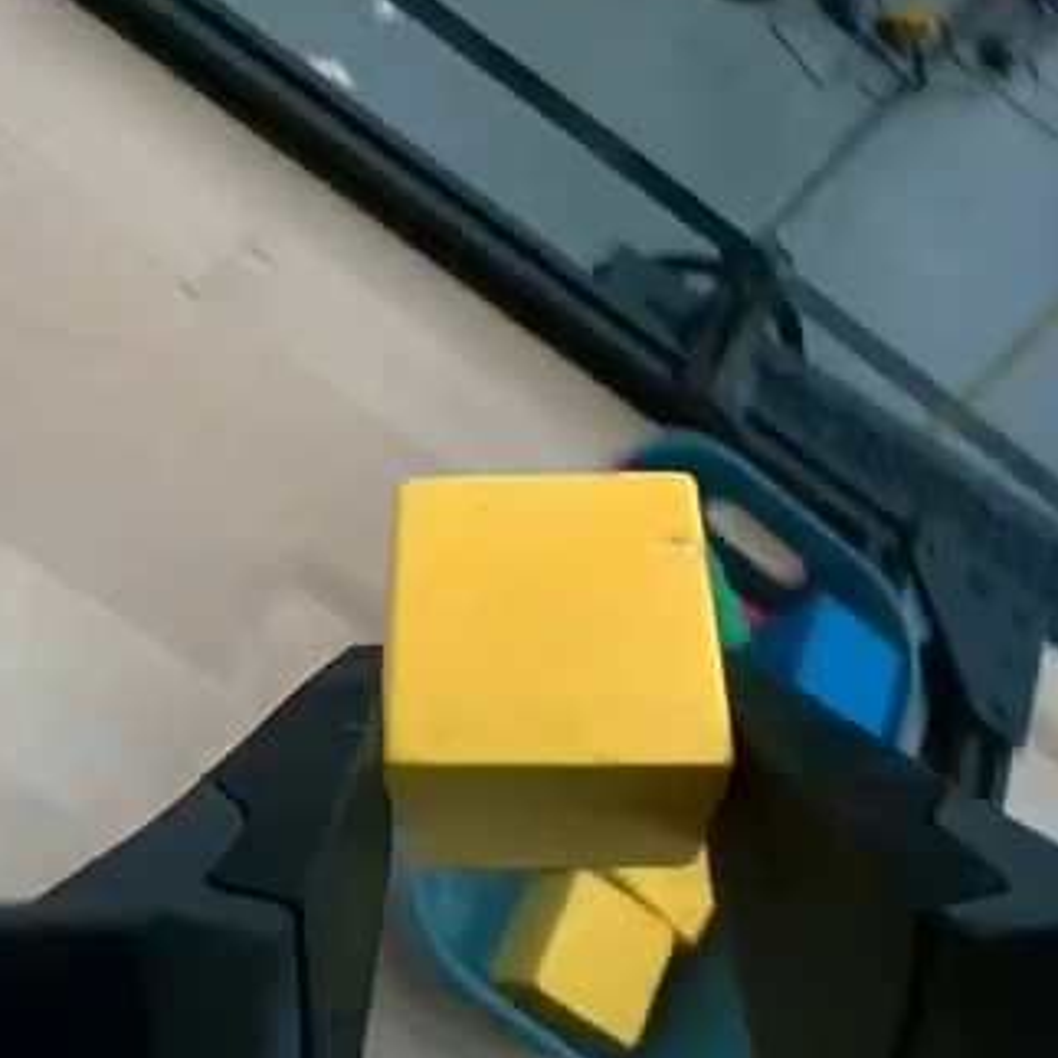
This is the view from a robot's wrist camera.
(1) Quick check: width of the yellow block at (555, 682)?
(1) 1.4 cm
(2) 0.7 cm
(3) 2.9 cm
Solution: 3
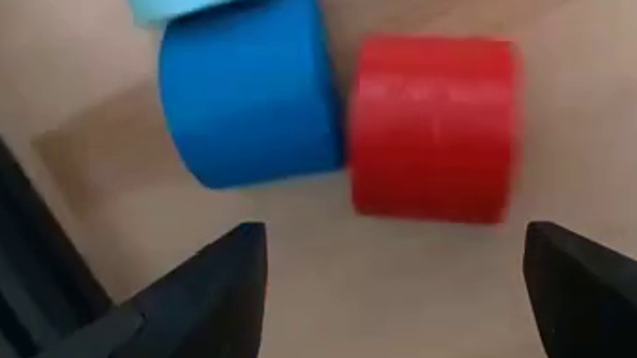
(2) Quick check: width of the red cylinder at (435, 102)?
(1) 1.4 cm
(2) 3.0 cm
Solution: 2
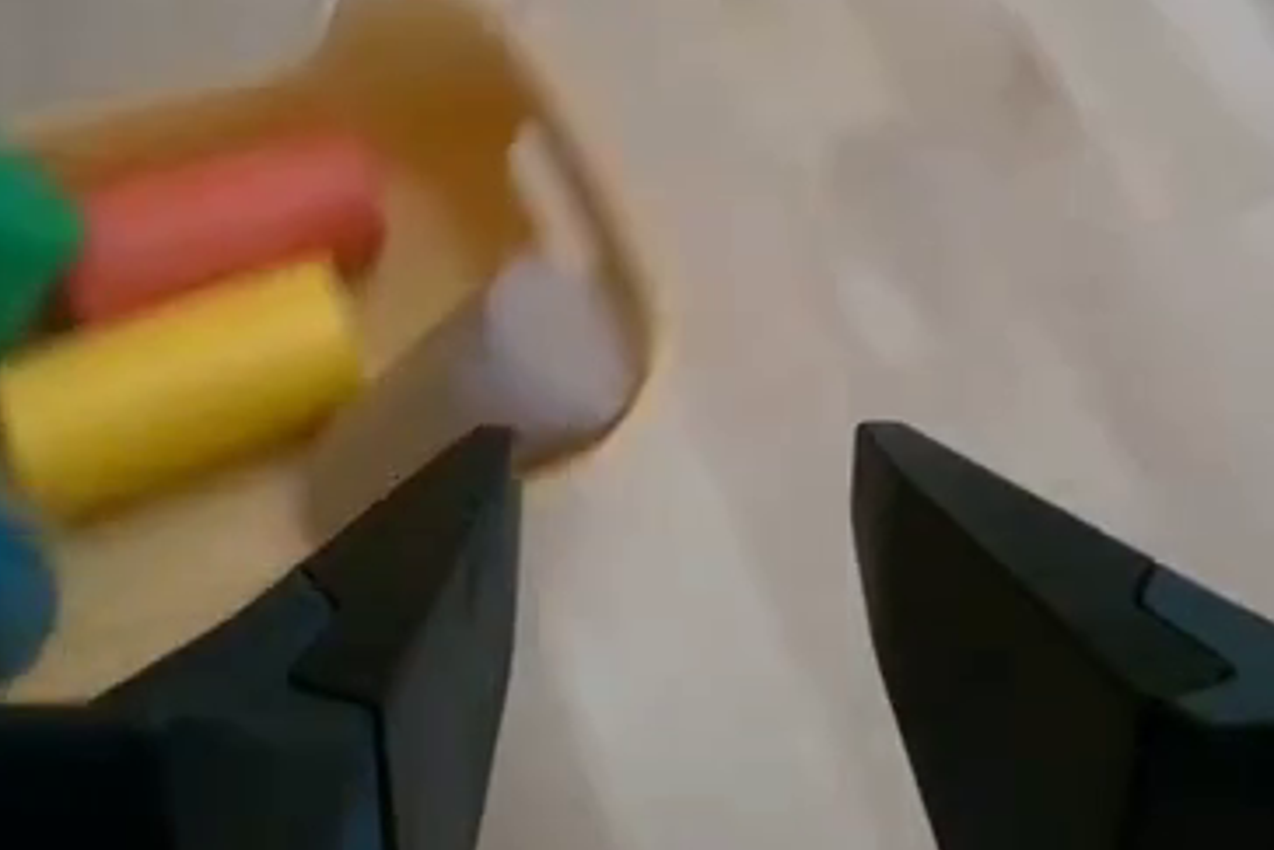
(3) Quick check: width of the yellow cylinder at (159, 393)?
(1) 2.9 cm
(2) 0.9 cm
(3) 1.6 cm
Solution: 1
